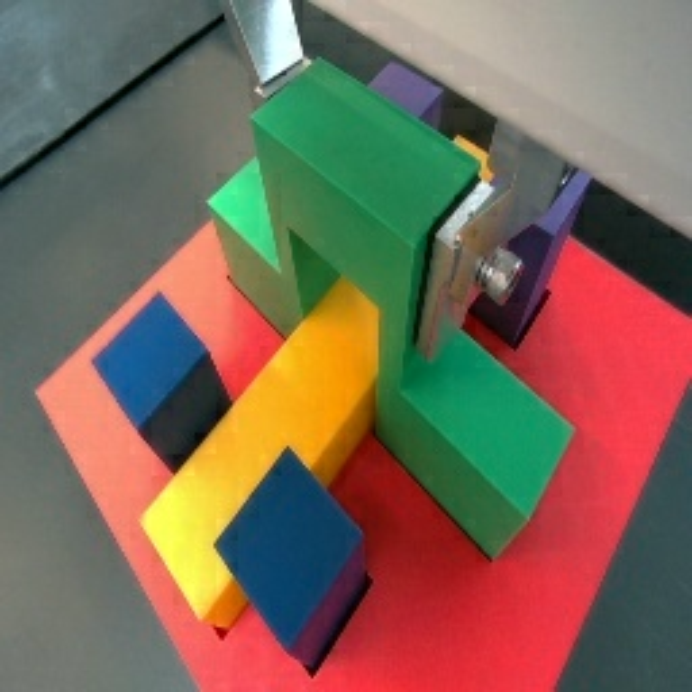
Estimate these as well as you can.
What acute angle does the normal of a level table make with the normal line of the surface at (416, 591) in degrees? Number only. 2
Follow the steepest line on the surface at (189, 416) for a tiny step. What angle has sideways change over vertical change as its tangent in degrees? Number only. 4
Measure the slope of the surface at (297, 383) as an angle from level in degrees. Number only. 2
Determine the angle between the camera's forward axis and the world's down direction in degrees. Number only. 32
